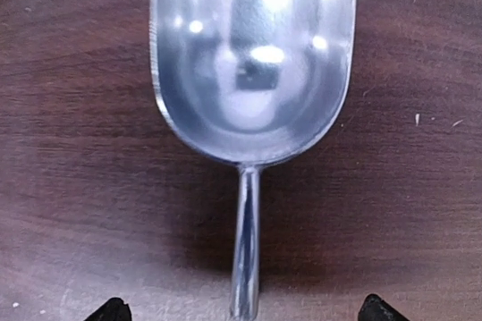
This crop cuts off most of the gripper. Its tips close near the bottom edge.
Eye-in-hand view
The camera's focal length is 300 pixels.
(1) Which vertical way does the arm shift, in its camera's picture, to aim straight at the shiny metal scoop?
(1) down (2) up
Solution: (2) up
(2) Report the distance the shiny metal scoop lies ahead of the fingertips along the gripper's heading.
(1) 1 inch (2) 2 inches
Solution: (2) 2 inches
